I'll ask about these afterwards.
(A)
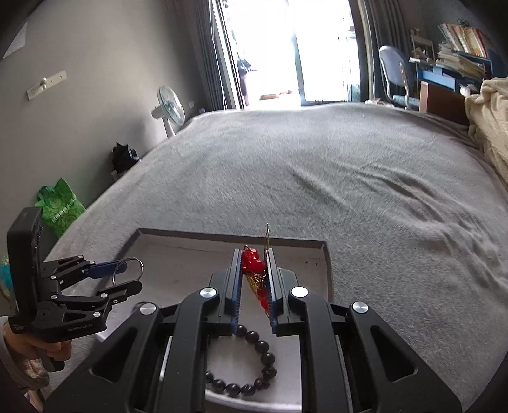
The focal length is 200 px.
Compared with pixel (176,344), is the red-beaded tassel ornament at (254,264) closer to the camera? no
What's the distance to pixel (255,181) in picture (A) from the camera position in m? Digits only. 0.396
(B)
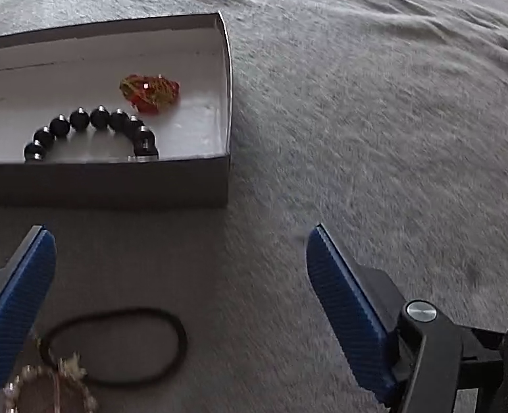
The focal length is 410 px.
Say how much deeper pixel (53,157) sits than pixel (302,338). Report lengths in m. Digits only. 0.075
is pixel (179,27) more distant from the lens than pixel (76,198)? yes
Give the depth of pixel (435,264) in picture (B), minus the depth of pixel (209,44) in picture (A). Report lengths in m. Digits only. -1.458
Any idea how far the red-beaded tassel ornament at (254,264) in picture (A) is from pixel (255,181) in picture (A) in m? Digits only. 0.301
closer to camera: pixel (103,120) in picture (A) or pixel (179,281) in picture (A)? pixel (179,281) in picture (A)
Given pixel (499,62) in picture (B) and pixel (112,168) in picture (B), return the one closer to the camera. pixel (112,168) in picture (B)
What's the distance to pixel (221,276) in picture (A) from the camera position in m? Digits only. 0.090
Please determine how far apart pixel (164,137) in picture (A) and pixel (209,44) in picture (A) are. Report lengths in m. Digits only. 1.265
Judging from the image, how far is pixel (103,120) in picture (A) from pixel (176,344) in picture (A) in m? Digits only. 1.709
